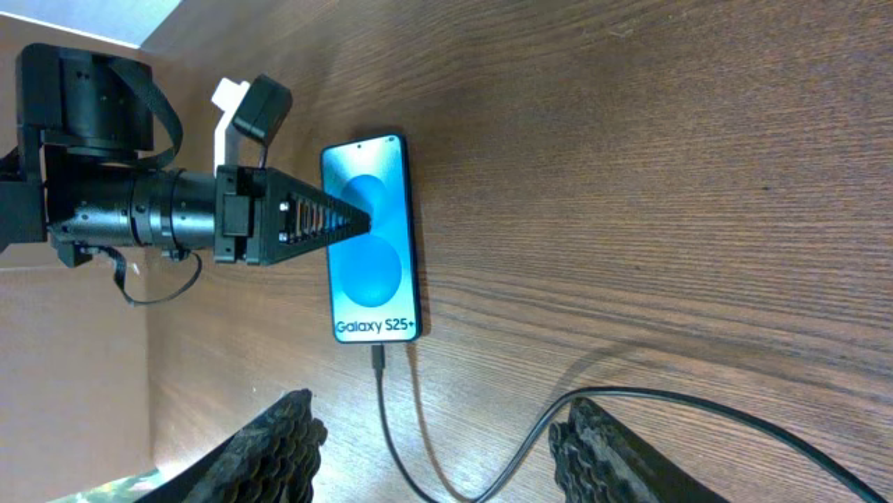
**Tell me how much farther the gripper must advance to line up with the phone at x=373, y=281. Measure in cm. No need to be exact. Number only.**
24

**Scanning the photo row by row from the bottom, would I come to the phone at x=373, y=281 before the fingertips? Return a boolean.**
false

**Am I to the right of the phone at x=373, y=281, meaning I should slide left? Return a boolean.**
true

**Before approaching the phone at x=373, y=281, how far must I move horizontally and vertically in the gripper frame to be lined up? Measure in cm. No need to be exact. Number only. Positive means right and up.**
(-6, -10)

